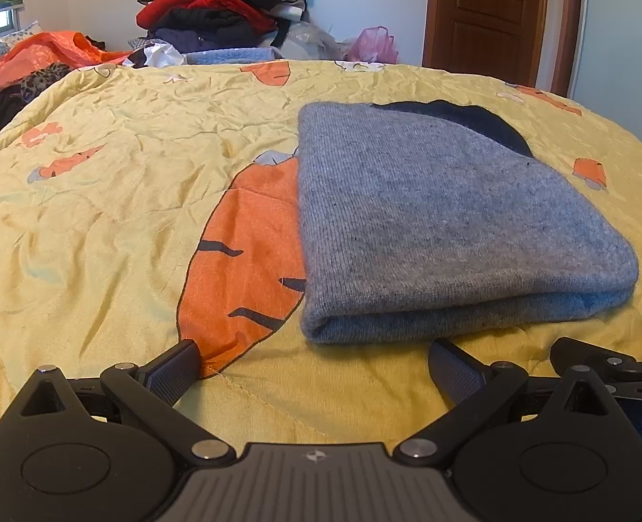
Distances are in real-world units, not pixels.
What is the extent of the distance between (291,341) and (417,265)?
0.07 meters

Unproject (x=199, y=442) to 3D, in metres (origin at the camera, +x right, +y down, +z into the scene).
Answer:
(-0.024, 0.036, 0.062)

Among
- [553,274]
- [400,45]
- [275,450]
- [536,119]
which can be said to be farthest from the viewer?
[400,45]

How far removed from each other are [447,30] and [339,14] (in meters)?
0.73

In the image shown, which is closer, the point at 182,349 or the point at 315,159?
the point at 182,349

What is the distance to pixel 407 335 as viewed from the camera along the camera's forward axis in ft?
0.48

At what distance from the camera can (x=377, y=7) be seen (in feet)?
6.11

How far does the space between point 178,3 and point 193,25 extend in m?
0.19

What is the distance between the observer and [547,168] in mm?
202

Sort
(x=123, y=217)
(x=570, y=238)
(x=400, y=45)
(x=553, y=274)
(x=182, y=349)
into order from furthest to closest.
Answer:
(x=400, y=45), (x=123, y=217), (x=570, y=238), (x=553, y=274), (x=182, y=349)

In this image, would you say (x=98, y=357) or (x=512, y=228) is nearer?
(x=98, y=357)

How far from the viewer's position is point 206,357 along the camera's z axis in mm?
145

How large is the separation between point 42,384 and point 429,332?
146 millimetres

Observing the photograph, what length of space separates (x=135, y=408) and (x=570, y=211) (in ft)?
0.78

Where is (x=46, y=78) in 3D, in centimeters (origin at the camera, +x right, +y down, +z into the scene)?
(-61.4, -41.1, 53.6)

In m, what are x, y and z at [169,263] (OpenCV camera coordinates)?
(-0.086, 0.001, 0.188)

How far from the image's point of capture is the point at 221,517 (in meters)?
0.04

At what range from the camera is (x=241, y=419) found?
0.12 metres

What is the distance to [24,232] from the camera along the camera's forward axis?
201mm

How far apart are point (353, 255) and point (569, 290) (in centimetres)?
11.4

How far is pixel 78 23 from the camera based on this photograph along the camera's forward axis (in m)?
1.76

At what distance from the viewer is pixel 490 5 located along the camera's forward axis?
1736mm

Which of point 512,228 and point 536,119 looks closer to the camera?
point 512,228
